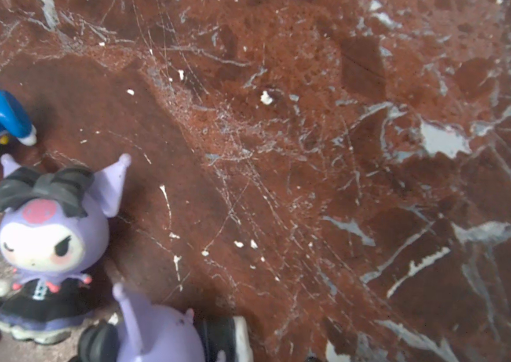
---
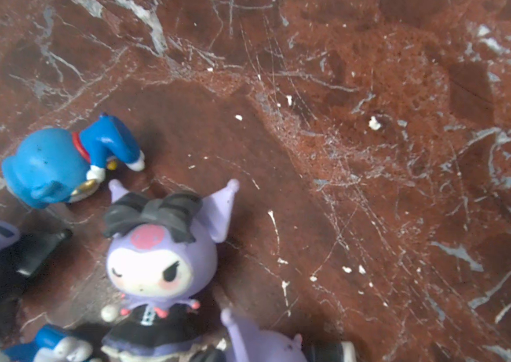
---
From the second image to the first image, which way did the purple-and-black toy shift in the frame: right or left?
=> left
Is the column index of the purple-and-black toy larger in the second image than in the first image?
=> yes
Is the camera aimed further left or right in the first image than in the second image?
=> right
